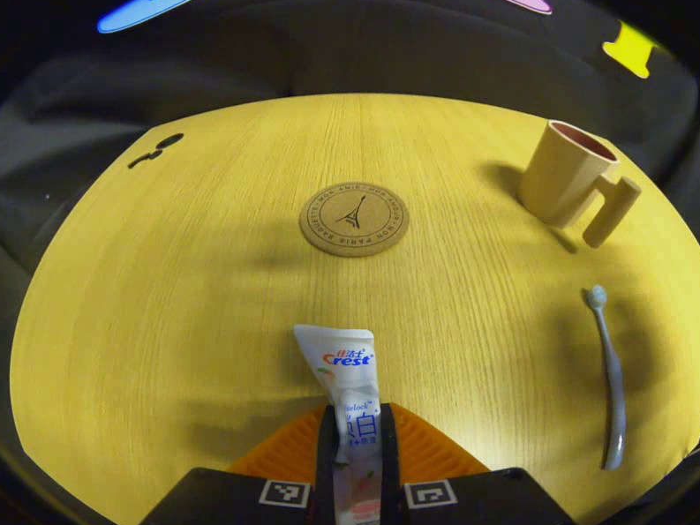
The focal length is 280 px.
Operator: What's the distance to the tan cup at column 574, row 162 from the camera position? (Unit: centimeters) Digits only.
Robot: 16.4
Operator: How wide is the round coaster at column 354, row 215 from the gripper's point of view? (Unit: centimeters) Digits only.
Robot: 9.3
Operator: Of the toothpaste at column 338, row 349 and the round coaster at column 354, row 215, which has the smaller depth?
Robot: toothpaste
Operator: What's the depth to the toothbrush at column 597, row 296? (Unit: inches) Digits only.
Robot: 7.2
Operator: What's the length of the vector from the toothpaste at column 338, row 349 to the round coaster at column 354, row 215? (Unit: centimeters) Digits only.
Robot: 14.4
